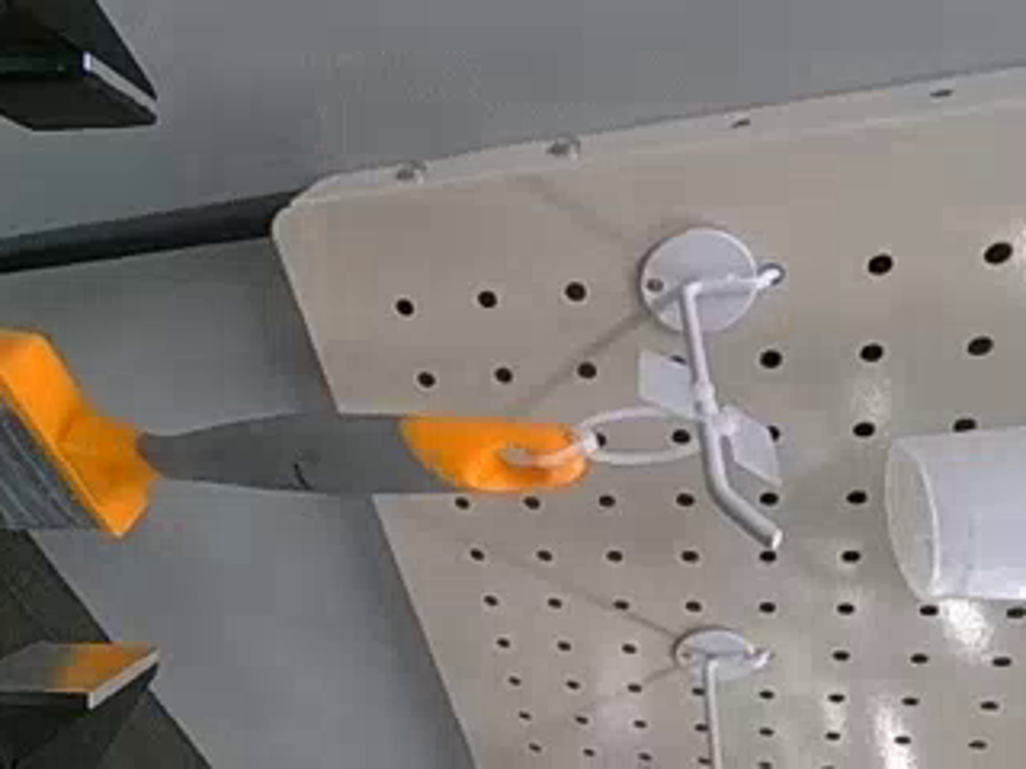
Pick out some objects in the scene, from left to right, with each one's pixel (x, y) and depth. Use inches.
- white metal hook: [700, 280], 8.0 in
- white metal hook: [713, 658], 11.6 in

